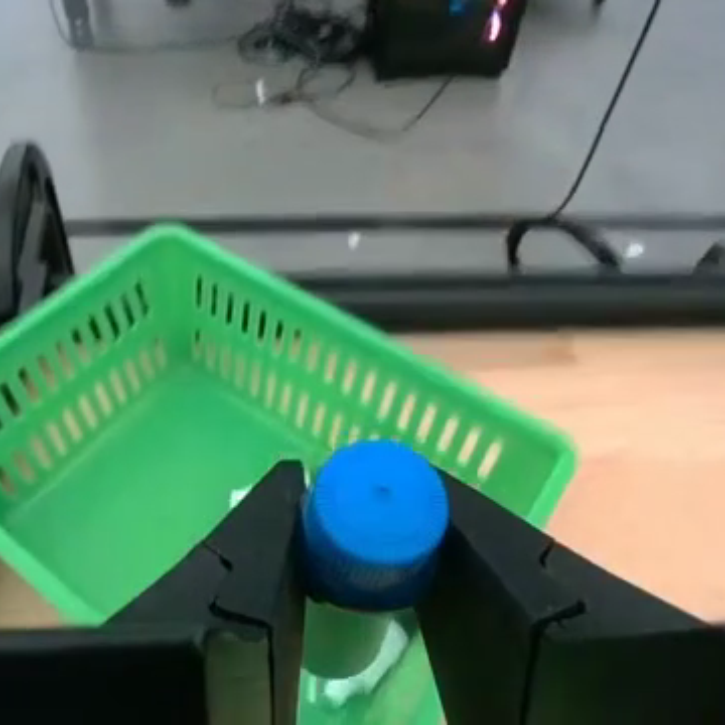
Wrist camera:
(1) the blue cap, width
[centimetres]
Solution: 1.7
